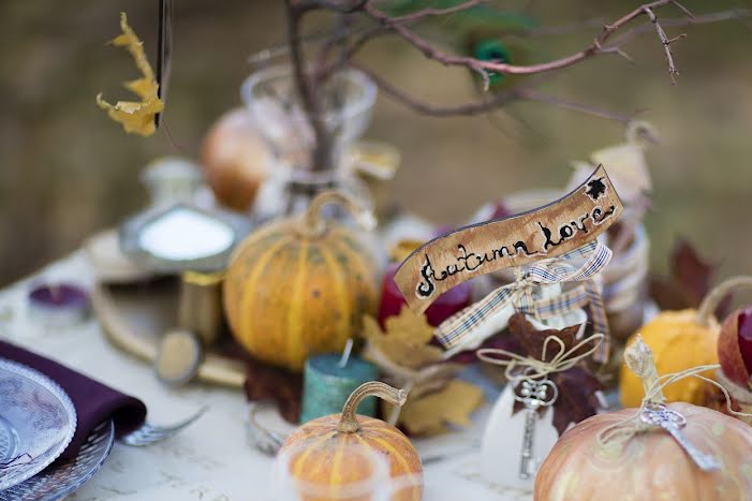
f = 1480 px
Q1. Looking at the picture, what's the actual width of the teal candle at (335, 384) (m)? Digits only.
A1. 0.048

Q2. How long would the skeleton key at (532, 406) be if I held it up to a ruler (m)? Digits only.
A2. 0.064

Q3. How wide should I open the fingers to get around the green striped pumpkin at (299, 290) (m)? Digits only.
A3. 0.113

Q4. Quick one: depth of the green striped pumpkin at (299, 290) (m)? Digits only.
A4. 1.051

